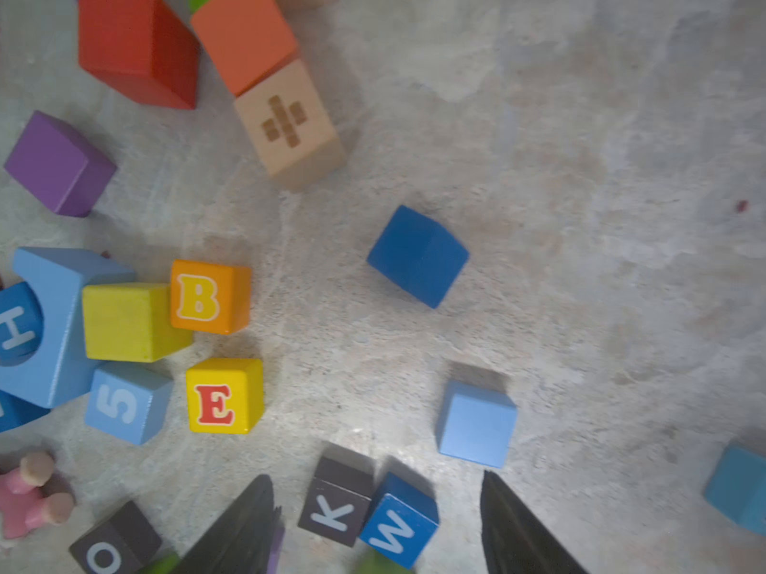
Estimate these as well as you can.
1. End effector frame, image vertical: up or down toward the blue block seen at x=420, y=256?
The answer is up.
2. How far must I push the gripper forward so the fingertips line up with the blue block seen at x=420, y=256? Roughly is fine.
About 6 centimeters along the axis.
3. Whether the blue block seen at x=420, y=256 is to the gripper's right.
yes
